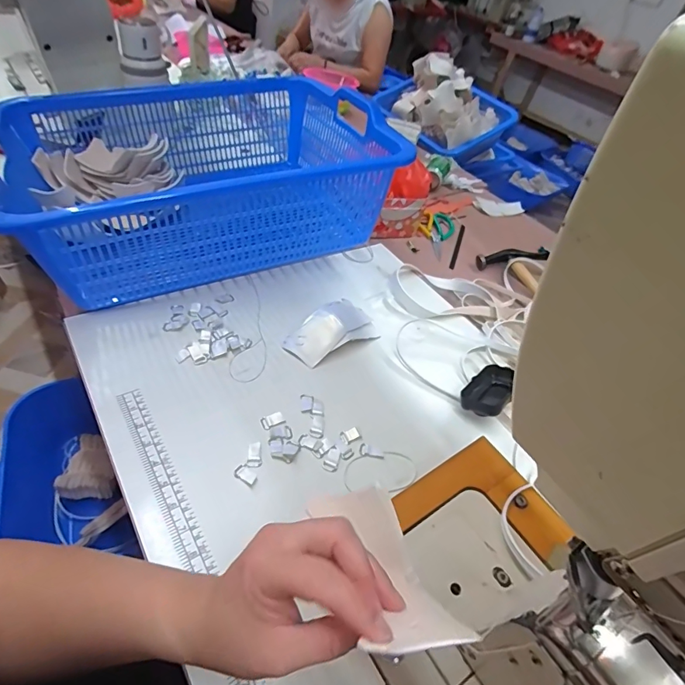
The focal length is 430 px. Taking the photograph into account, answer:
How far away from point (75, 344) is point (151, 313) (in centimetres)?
9.7

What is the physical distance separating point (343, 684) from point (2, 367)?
4.588ft

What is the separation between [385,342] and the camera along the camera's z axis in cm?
62.5

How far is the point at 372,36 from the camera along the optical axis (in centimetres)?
151.1

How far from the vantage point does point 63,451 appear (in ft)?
3.680

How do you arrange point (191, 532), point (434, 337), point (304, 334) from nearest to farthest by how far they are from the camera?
point (191, 532), point (304, 334), point (434, 337)

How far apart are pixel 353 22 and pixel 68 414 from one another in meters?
1.630

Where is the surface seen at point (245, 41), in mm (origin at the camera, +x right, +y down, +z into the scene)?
(-421, -1304, 1832)

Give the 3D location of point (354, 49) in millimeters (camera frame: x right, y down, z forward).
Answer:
(45, -1105, 1609)

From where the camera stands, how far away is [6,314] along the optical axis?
4.633ft

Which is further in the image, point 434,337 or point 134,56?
point 134,56

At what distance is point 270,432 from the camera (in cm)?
48.9

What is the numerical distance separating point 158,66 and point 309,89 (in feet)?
0.930

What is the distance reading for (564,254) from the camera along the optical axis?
118mm

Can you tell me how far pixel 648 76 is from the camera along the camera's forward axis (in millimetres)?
86

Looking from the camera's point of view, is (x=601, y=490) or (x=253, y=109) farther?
(x=253, y=109)

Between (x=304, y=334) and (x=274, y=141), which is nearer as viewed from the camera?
(x=304, y=334)

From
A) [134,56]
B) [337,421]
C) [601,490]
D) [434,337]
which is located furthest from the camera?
[134,56]

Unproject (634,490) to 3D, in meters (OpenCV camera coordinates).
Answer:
(0.087, 0.044, 0.132)

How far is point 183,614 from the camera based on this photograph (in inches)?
10.01

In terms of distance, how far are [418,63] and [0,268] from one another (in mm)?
1640

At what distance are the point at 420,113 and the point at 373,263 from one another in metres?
0.939

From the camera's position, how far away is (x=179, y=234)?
1.714 feet
